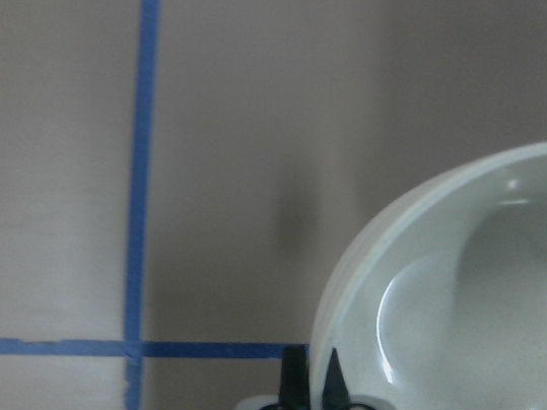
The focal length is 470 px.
(1) What's the camera depth reading for the spot at pixel (x=470, y=83)? Give it in millimeters. Return JSON.
Solution: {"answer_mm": 270}
(2) From where the camera stands, is the spot at pixel (x=507, y=232) or the spot at pixel (x=430, y=44) closer? Return JSON.
Solution: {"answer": "spot at pixel (x=507, y=232)"}
(3) Measure the spot at pixel (x=241, y=142) to the spot at pixel (x=430, y=44), straight line. Give it in millimeters. Return JSON.
Solution: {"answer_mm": 120}
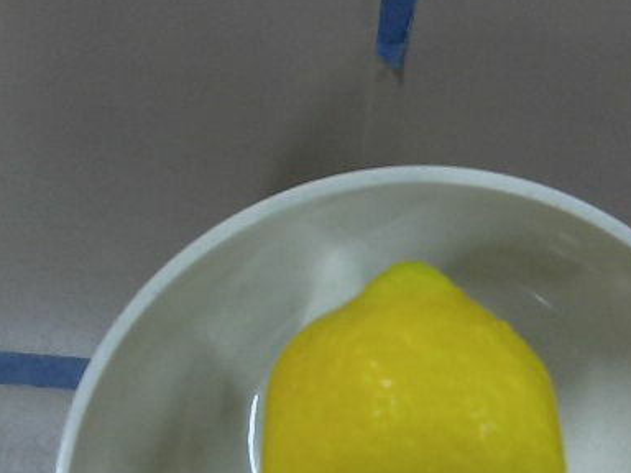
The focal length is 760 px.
(4) What's the camera depth reading for the spot at pixel (x=585, y=224)? Give it in millimeters. Return JSON.
Solution: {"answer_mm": 149}
(5) From where the camera stands, is the spot at pixel (x=487, y=99) or the spot at pixel (x=487, y=376) closer? Return JSON.
Solution: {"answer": "spot at pixel (x=487, y=376)"}
(6) Measure the spot at pixel (x=455, y=234) to the spot at pixel (x=487, y=376), straight line. Give it in millimeters. Return JSON.
Solution: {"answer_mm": 79}
